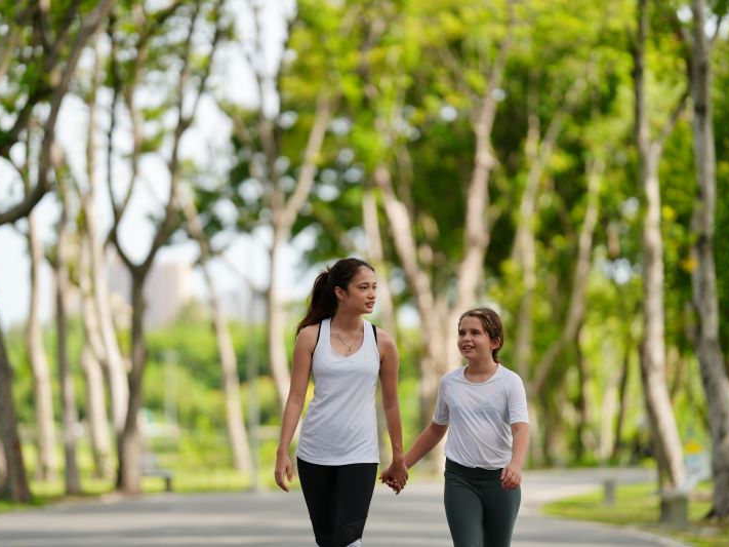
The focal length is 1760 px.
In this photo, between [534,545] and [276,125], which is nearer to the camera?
[534,545]

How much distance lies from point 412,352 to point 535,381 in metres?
3.18

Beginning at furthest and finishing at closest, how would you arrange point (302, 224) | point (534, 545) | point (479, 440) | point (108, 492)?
point (302, 224)
point (108, 492)
point (534, 545)
point (479, 440)

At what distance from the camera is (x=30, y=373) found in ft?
117

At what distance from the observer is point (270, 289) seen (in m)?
36.7

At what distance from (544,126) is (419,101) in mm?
3121

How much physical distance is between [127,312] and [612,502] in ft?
90.0

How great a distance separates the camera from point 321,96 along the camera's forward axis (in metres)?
36.7

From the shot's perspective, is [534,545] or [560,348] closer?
[534,545]

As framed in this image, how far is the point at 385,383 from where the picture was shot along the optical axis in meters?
7.78

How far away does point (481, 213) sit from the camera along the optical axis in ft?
123

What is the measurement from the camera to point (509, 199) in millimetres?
41222

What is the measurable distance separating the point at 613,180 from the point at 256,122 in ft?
28.5

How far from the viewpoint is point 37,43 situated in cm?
2346

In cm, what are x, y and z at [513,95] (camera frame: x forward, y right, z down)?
(4150, 351, -418)

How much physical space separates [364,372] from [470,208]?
29.8m

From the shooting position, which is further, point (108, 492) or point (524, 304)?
point (524, 304)

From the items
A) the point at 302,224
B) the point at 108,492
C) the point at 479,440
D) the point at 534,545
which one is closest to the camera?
the point at 479,440

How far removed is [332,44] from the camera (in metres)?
35.4

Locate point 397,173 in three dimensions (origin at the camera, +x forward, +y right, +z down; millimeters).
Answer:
(40603, 757, -2296)

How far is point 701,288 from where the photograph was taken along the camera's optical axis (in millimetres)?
20179

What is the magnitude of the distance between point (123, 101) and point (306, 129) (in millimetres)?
6815

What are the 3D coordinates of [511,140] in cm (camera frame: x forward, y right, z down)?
(4360, 363, -330)
